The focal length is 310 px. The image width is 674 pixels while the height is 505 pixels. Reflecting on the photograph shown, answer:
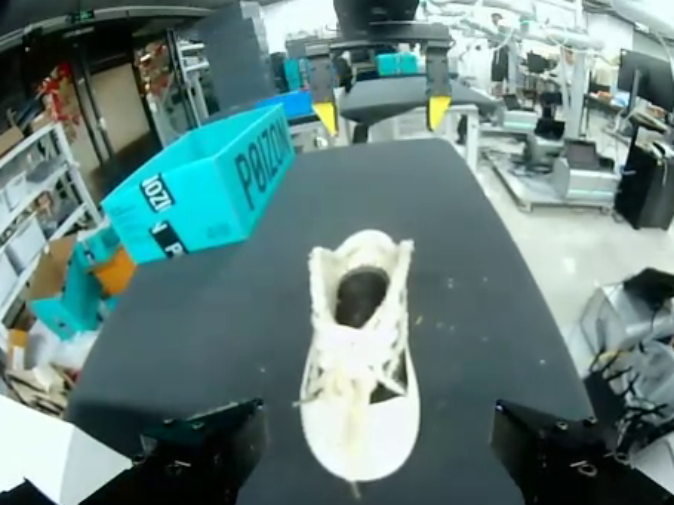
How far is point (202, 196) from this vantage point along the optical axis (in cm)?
46.5

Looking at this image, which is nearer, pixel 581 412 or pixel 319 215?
pixel 581 412

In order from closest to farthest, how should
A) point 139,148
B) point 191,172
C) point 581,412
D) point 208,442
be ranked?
point 208,442 → point 581,412 → point 191,172 → point 139,148

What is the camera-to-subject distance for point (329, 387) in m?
0.207

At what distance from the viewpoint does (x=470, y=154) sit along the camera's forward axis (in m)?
1.365

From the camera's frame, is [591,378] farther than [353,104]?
No

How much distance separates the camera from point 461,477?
18.1 cm

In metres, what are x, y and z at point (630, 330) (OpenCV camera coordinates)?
(0.877, 0.202, 0.611)

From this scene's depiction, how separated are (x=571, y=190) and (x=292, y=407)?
2.010 meters

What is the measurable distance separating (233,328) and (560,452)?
1.200 ft

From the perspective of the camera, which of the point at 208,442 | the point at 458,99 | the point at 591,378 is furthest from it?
the point at 458,99

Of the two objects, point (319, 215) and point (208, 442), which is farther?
point (319, 215)

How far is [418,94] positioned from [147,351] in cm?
158.1

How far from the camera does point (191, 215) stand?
0.487 meters

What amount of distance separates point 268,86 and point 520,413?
1.912 metres

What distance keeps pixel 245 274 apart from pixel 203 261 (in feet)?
0.360

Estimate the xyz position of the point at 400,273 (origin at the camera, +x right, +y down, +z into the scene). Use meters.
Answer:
(0.048, 0.016, 0.235)

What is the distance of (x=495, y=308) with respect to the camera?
1.004ft

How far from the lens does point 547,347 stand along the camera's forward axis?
0.826ft

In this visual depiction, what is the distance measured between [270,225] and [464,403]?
422 millimetres

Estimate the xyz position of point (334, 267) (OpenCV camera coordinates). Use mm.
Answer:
(-3, 13, 287)

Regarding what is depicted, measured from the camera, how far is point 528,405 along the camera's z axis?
21.2 centimetres

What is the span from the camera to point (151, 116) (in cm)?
307.2
